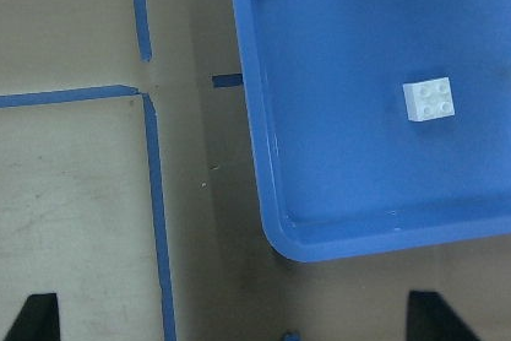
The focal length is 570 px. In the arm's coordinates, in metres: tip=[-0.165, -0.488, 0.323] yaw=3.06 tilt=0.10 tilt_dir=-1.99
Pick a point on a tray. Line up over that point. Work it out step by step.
Tray: pixel (355, 12)
Going straight down, the gripper lands at: (194, 155)
Offset right in the image ≈ 0.142 m
Offset up in the image ≈ 0.122 m
Image right, in the arm's axes = (cos(yaw), sin(yaw)) = (cos(3.06), sin(3.06)) = (-0.997, 0.082)
Image up, in the arm's axes = (-sin(yaw), cos(yaw)) = (-0.082, -0.997)
Move = offset right * image right + offset up * image up = 0.142 * (-0.997, 0.082) + 0.122 * (-0.082, -0.997) = (-0.152, -0.110) m
Target = tip + move = (-0.165, -0.488) + (-0.152, -0.110) = (-0.317, -0.598) m
Distance to move = sqrt((-0.152)^2 + (-0.110)^2) = 0.188 m
Lined up before moving (within 0.02 m)? 0.188 >= 0.02, so no
